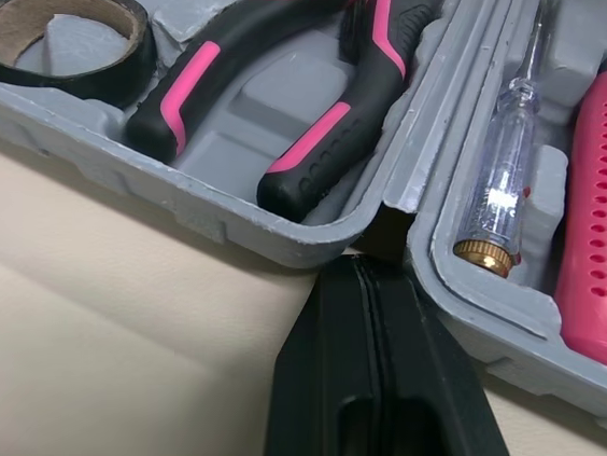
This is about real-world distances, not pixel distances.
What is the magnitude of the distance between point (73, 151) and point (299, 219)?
50 millimetres

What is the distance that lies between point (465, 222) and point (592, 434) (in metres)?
0.052

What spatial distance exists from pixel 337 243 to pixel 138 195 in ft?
0.154

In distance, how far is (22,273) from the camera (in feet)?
0.299

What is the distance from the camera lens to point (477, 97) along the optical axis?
0.111 meters

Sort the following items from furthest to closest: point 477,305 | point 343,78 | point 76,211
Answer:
1. point 343,78
2. point 76,211
3. point 477,305

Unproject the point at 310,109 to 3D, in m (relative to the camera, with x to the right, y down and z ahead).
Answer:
(0.002, -0.032, 0.115)

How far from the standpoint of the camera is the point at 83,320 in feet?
0.288

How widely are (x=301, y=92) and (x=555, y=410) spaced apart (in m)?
0.098

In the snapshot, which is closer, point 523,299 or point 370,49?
point 523,299

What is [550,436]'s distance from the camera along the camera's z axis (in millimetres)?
86

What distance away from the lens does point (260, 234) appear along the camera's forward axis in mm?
83

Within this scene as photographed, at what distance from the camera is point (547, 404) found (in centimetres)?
8.9

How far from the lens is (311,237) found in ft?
0.259

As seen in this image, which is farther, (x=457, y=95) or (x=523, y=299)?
(x=457, y=95)

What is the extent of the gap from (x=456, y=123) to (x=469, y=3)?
63 millimetres

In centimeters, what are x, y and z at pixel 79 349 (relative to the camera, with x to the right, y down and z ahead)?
(-4.5, 2.4, 8.5)

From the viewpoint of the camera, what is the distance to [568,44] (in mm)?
134

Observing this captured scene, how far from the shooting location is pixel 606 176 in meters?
0.104

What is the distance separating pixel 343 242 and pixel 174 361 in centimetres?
4.1

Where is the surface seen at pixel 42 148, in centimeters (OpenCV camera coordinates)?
(-5.9, -1.8, 9.8)

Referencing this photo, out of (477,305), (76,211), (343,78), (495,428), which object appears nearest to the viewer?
(495,428)

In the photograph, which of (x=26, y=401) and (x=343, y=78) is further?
(x=343, y=78)
